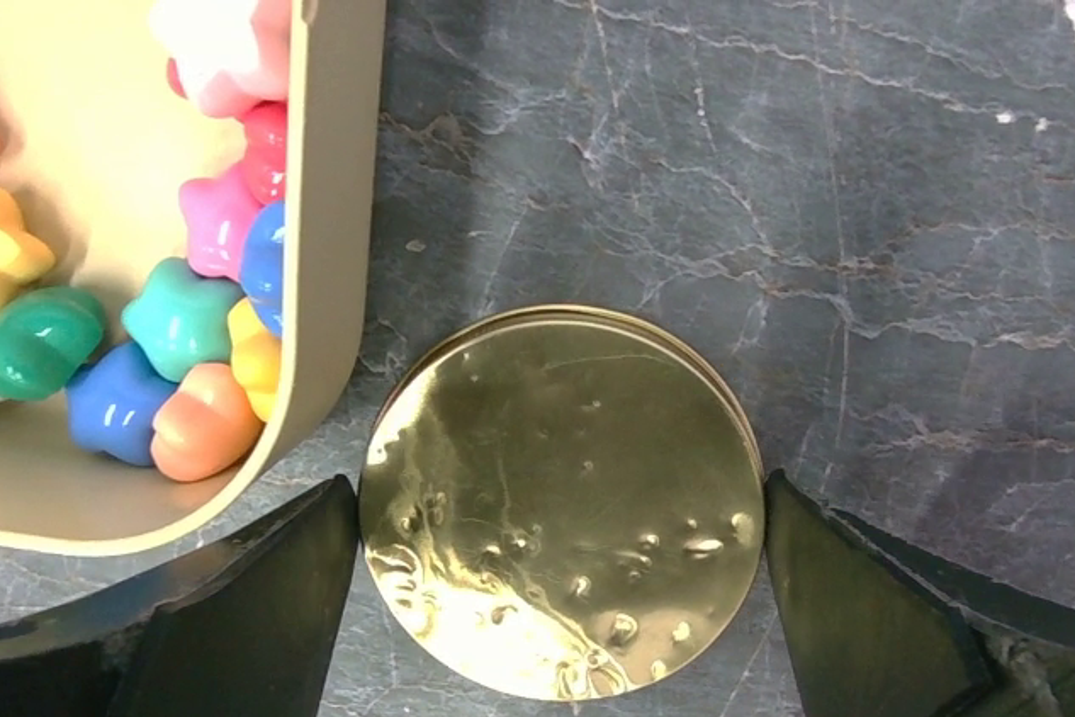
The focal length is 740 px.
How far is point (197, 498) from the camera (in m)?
0.128
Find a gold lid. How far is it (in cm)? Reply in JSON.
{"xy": [562, 505], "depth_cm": 14.4}
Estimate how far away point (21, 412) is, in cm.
14.8
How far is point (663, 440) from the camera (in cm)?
14.2
